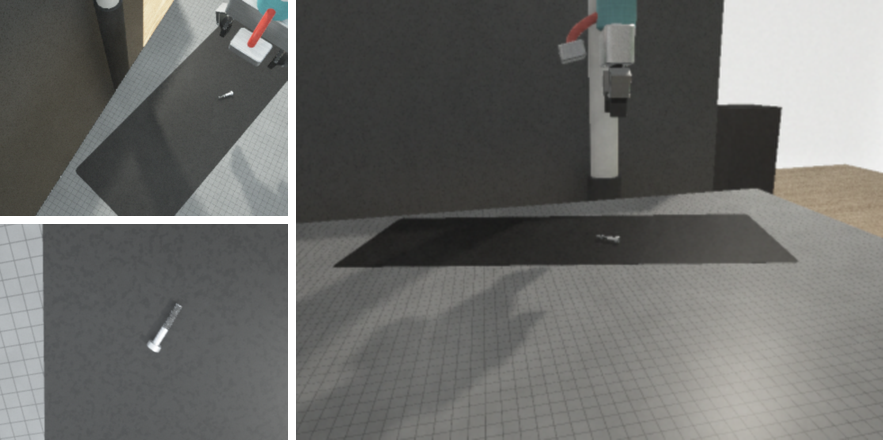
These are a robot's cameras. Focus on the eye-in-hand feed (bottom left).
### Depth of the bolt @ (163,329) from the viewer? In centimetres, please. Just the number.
28.3

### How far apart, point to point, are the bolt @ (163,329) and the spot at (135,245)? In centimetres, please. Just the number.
6.9

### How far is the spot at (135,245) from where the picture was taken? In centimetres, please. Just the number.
28.2

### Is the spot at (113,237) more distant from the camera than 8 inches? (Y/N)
Y

